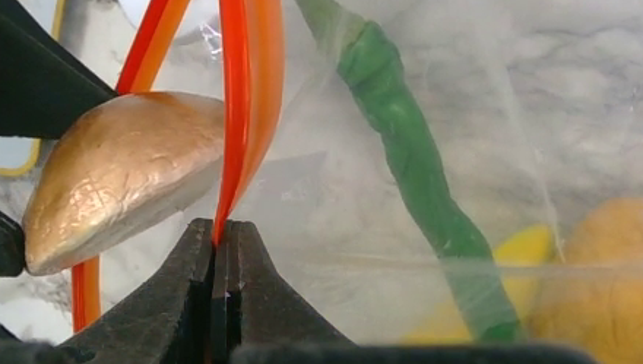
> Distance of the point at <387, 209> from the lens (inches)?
Along the camera's viewing axis, the point at <387, 209> is 15.3in out.
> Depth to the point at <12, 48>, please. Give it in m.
Seen from the camera, the point at <12, 48> lies at a depth of 0.183m.
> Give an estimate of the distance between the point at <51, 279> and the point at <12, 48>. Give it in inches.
The Euclidean distance from the point at <51, 279> to the point at <12, 48> measures 14.6in.
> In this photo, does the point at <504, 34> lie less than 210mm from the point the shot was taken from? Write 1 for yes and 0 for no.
0
